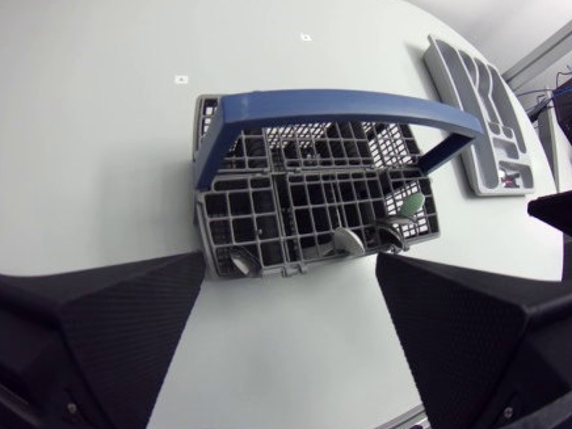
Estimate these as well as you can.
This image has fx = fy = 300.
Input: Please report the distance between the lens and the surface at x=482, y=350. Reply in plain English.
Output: Seen from the camera, the surface at x=482, y=350 lies at a depth of 1.9in.
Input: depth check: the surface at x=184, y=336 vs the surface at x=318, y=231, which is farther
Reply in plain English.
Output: Seen from the camera, of the surface at x=184, y=336 and the surface at x=318, y=231 the further one is the surface at x=184, y=336.
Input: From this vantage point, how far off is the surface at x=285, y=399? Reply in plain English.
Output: The surface at x=285, y=399 lies at roughly 11.6in from the camera.
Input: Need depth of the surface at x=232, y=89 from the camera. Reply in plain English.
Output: As far as I can tell, the surface at x=232, y=89 is 14.8in from the camera.
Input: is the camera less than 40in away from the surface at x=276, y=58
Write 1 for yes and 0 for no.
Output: 1
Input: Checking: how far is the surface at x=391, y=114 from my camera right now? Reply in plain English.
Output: Seen from the camera, the surface at x=391, y=114 lies at a depth of 5.9in.
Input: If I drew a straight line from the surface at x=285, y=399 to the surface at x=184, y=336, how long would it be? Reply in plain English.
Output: The 3D distance between the surface at x=285, y=399 and the surface at x=184, y=336 comes to 5.3in.
